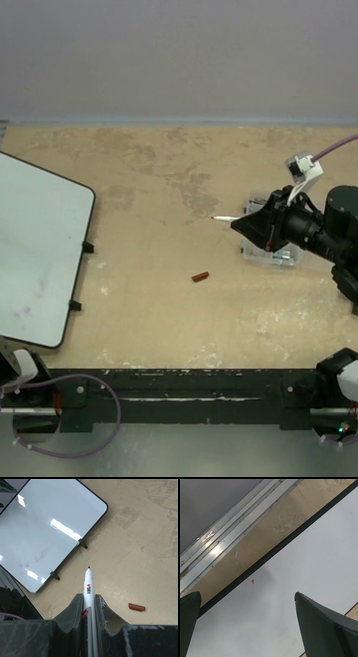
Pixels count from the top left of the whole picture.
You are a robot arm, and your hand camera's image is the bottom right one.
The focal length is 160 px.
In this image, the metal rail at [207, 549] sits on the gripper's left.
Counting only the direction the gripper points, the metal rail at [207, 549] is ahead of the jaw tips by 181 mm.
